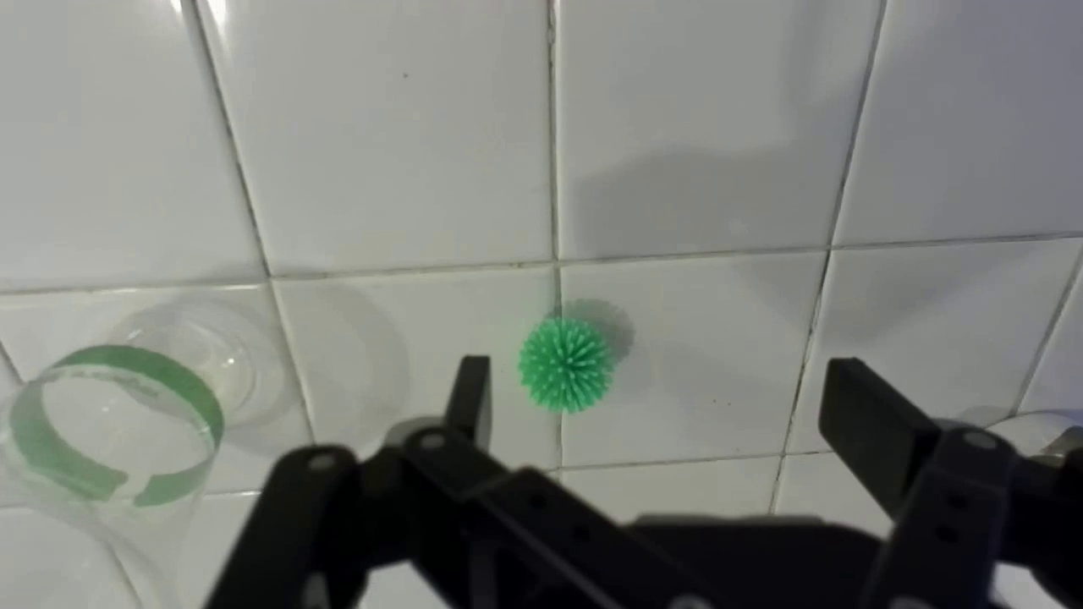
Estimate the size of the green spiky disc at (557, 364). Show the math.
True size ≈ 3.8 cm
Opposite edges: (520, 362), (612, 367)
Size in pixels = sqrt((612 - 520)^2 + (367 - 362)^2) = 92 px
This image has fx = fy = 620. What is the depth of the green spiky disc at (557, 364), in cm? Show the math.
Depth = focal length * true size / size in pixels = 620 * 3.8 / 92 = 25.6 cm
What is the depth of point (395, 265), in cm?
24.3
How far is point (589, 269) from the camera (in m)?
0.249
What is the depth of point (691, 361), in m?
0.275
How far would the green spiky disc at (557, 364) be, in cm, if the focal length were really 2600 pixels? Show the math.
Depth = focal length * true size / size in pixels = 2600 * 3.8 / 92 = 107.4 cm
